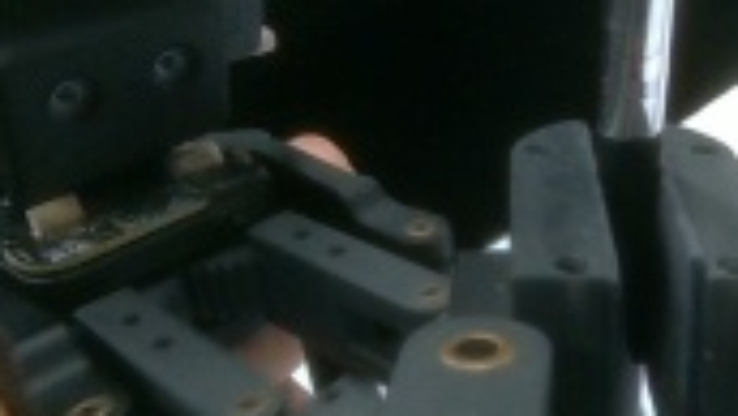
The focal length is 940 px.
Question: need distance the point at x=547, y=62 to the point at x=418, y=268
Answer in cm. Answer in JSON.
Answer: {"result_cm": 114.8}

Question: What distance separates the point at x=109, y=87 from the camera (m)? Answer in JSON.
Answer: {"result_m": 0.171}

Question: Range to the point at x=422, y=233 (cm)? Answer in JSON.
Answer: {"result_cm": 17.6}

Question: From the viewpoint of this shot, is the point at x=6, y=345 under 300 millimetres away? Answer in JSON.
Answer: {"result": true}

